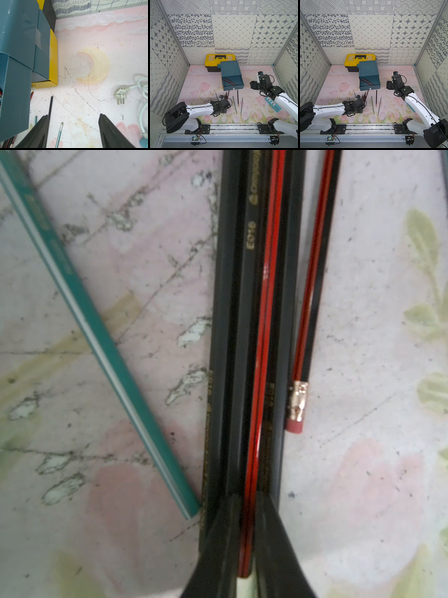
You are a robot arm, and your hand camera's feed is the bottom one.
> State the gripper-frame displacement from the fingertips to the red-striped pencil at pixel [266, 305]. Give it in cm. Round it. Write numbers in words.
one centimetre to the right, then seven centimetres up, then three centimetres forward
